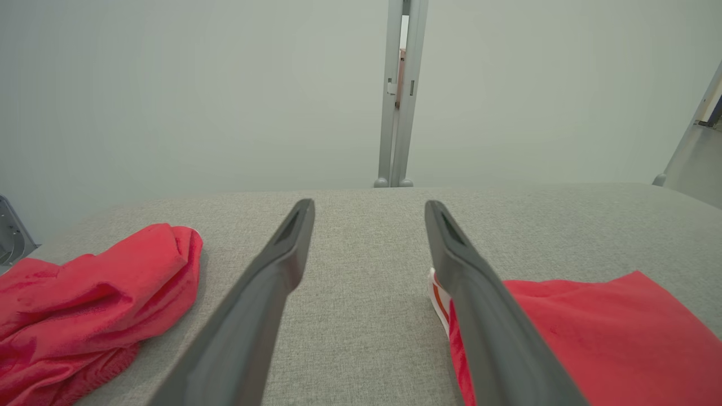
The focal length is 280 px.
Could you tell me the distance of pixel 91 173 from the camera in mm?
666

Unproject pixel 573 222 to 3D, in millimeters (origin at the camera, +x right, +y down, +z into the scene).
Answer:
(292, 39, 369)

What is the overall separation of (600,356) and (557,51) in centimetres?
75.4

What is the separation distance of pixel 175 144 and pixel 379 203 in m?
0.560

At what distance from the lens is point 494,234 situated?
335 mm

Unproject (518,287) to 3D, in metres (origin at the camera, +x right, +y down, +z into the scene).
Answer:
(0.129, 0.077, 0.223)

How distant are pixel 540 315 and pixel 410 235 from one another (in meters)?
0.159

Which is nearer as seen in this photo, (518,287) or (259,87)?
(518,287)

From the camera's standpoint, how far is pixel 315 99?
661 millimetres

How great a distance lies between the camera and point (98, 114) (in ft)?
1.988

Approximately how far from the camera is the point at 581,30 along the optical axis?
64.6 cm

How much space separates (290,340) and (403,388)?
0.292 ft

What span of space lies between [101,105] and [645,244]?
101.6 centimetres

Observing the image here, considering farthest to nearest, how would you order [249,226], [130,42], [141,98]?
[141,98] > [130,42] > [249,226]

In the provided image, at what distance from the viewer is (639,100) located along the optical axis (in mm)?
757

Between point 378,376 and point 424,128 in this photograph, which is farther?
point 424,128

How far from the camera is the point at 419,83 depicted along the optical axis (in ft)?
2.184

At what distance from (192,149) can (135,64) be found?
0.209m

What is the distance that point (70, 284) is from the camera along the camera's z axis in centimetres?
16.3

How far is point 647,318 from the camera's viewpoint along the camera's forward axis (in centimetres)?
18.2

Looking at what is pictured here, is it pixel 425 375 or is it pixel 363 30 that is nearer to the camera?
pixel 425 375

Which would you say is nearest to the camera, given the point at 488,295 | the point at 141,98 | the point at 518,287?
the point at 488,295

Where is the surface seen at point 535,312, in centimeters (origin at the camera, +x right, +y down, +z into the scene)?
(12.0, 8.2, 18.6)
